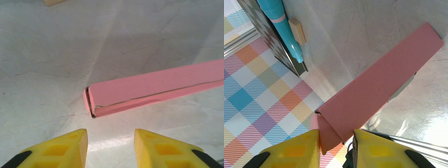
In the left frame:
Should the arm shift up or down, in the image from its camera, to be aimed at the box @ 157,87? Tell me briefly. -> Needs to go up.
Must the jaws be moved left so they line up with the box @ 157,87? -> No
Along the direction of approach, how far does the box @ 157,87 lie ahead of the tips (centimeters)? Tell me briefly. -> 5.1 cm from the fingertips.
